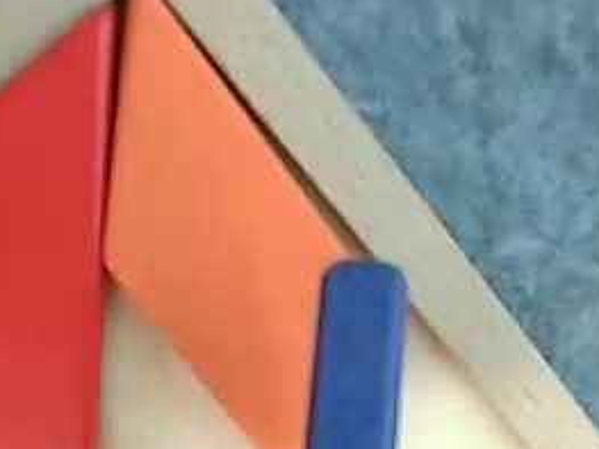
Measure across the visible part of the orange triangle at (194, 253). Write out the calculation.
Physical size ≈ 2.6 cm
Edge pixels: (133, 302), (295, 173)
Apparent size = √((295 - 133)² + (302 - 173)²) = 207 px
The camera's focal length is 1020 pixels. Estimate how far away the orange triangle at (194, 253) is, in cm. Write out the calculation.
Depth = focal length · physical size / apparent size = 1020 · 2.6 / 207 = 12.8 cm
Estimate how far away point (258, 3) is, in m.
0.127
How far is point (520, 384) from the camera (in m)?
0.145
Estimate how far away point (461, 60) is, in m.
0.139
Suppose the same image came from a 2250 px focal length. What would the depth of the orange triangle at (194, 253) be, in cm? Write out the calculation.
Depth = focal length · physical size / apparent size = 2250 · 2.6 / 207 = 28.3 cm
